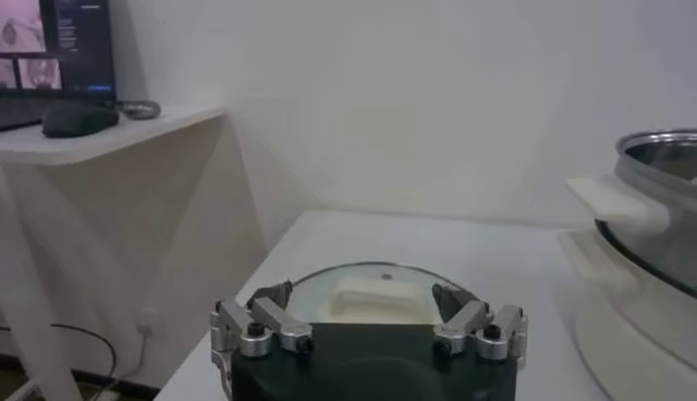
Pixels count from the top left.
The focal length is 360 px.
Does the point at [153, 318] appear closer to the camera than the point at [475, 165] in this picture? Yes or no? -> no
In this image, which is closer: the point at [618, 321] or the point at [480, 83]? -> point at [618, 321]
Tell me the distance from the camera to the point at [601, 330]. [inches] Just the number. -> 13.2
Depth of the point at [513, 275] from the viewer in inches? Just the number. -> 20.1
